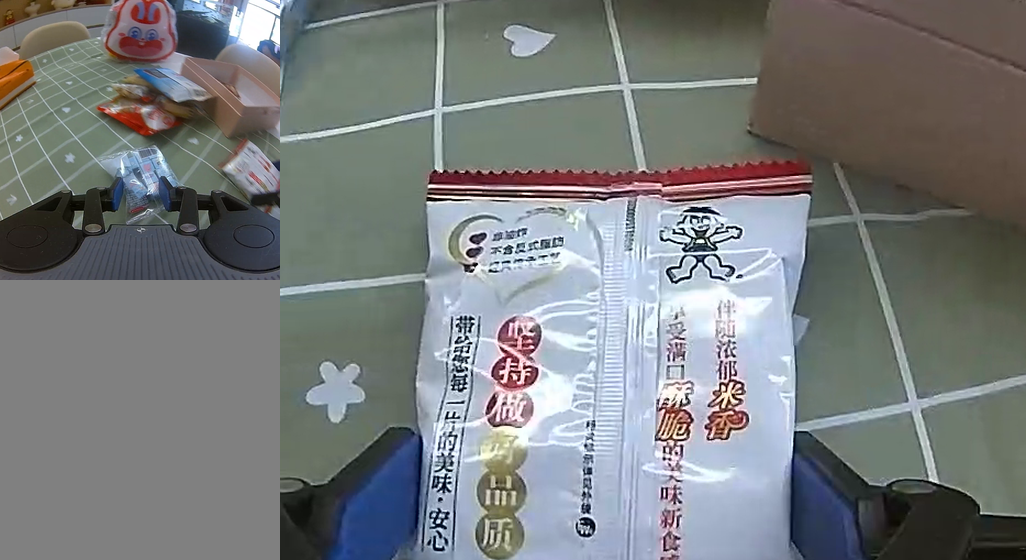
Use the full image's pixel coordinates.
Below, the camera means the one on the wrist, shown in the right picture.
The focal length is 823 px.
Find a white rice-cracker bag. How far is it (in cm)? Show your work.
Position in the image: (610, 391)
Opposite edges: (415, 379), (795, 399)
Apparent size = √((795 - 415)² + (399 - 379)²) = 381 px
Real size ≈ 6.6 cm
Depth = focal length · real size / apparent size = 823 · 6.6 / 381 = 14.3 cm
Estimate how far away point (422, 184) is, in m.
0.20
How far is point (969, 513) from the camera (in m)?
0.08
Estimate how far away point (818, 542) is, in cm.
11.0
